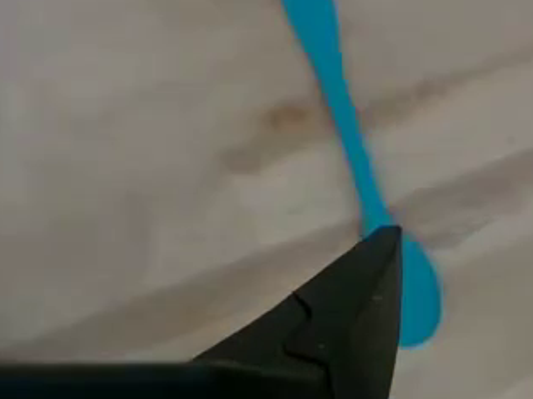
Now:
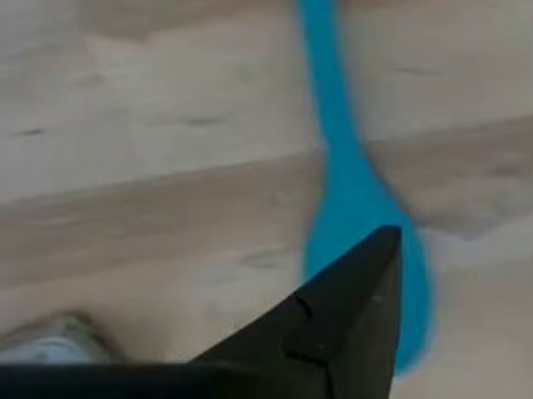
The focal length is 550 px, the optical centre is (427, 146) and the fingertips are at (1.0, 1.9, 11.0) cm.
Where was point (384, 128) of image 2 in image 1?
[397, 194]
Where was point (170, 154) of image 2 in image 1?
[275, 233]
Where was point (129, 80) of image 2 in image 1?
[251, 195]
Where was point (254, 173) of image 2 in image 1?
[323, 235]
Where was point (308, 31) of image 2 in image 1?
[348, 151]
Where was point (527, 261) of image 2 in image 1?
[489, 255]
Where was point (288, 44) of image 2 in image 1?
[337, 162]
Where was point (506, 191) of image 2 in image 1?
[470, 215]
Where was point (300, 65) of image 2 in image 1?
[345, 170]
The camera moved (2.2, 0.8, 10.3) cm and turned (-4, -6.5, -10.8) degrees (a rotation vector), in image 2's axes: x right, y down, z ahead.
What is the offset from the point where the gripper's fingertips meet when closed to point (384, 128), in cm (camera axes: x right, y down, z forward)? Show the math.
Match in image 1: (397, 194)
Lens distortion: small
Without the rotation = (397, 194) rotated by (4, 6.5, 10.8) degrees = (454, 155)
Shift in x = 454 - 384 = 70 px
Pixels from centre = 454 - 427 = 27 px
Depth = (focal length × move right - pixels from centre × move ahead) / shift = (550 × 2.2 - 27 × 10.3) / 70 = (1210 - 278.1) / 70 = 931.9 / 70 = 13.3 cm
Right of the camera = (x - centre x) × depth / focal length = (384 - 427) × 13.3 / 550 = -1.0 cm
Down from the camera = (y - centre y) × depth / focal length = (128 - 146) × 13.3 / 550 = -0.4 cm
From the fingertips = (right, down, depth) - fingertips = (-1.0, -0.4, 13.3) - (1.0, 1.9, 11.0) = (-2.0, -2.3, 2.3) cm
Between the fingers? no
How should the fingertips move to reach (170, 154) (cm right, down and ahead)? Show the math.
Match in image 1: (275, 233)
Lens distortion: small
Without the rotation = (275, 233) rotated by (4, 6.5, 10.8) degrees = (331, 169)
Shift in x = 331 - 170 = 161 px
Pixels from centre = 331 - 427 = -96 px
Depth = (focal length × move right - pixels from centre × move ahead) / shift = (550 × 2.2 - (-96) × 10.3) / 161 = (1210 - (-988.8)) / 161 = 2198.8 / 161 = 13.7 cm
Right of the camera = (x - centre x) × depth / focal length = (170 - 427) × 13.7 / 550 = -6.4 cm
Down from the camera = (y - centre y) × depth / focal length = (154 - 146) × 13.7 / 550 = 0.2 cm
From the fingertips = (right, down, depth) - fingertips = (-6.4, 0.2, 13.7) - (1.0, 1.9, 11.0) = (-7.4, -1.7, 2.7) cm
Between the fingers? no
